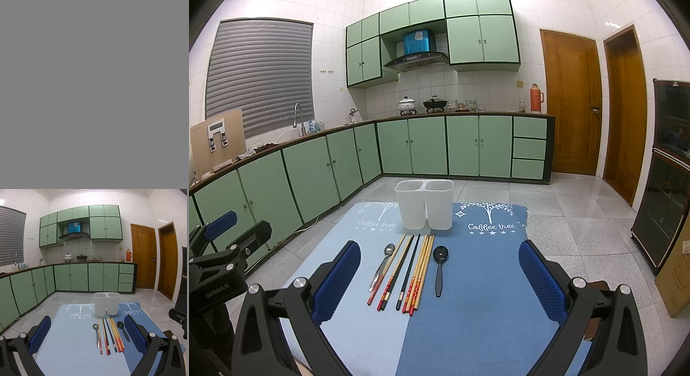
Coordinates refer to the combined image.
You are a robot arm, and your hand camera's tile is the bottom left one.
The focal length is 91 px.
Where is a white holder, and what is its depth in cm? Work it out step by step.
Location: (107, 303)
Endpoints: (94, 304), (119, 303)
Size in pixels = √((119 − 94)² + (304 − 303)²) = 25 px
Actual size ≈ 14.5 cm
Distance = focal length × actual size ÷ size in pixels = 91 × 14.5 ÷ 25 = 52.8 cm
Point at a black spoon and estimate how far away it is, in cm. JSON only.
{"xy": [123, 330], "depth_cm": 38.3}
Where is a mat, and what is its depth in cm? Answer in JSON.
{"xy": [73, 337], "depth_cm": 36.7}
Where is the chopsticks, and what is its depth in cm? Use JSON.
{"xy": [110, 335], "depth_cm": 36.6}
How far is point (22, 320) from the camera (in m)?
1.159
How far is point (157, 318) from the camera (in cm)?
111.5
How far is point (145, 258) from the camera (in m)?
2.224
